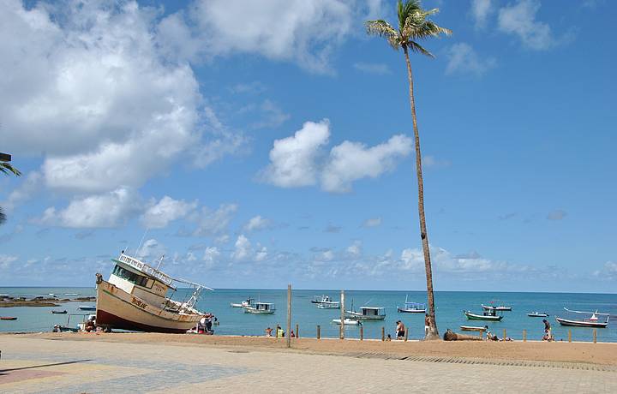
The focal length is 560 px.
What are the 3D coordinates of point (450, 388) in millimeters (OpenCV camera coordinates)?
(3282, 4432, 12961)

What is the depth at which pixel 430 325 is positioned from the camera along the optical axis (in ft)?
94.8

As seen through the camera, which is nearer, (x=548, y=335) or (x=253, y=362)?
(x=253, y=362)

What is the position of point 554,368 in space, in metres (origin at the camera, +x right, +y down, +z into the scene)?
(7.54, 5.28, 17.20)

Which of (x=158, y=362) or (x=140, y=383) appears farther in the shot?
(x=158, y=362)

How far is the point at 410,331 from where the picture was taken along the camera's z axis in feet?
248

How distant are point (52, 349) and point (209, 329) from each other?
23826 mm

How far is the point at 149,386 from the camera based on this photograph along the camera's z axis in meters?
13.0

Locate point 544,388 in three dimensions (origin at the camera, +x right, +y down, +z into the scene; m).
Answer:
(5.51, 4.47, 13.07)

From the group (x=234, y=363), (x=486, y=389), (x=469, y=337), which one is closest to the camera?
(x=486, y=389)

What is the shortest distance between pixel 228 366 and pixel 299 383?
13.6 feet

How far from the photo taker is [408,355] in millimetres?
21109

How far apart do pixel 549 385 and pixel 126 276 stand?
32.2 meters

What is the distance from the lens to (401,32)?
99.0ft

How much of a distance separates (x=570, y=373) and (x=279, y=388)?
8677 millimetres

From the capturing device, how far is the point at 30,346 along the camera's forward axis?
77.8 ft

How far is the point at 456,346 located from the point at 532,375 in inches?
359

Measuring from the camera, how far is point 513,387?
43.3ft

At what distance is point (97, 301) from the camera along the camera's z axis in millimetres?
38875

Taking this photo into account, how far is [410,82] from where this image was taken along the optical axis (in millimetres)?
30750

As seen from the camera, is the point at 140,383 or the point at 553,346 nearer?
the point at 140,383

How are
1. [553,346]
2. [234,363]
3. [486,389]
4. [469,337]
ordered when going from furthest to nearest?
[469,337] > [553,346] > [234,363] > [486,389]

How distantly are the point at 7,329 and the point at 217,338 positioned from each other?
53.0 metres
